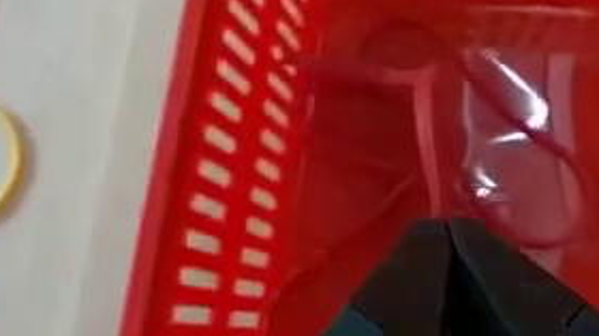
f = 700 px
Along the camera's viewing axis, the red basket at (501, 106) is 17 centimeters out.
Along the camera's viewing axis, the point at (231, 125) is 15 centimeters out.
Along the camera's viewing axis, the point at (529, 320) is 7 centimeters out.
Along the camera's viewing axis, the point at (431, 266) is 8 centimeters out.
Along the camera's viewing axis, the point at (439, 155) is 17 centimeters out.
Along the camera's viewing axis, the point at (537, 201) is 17 centimeters out.
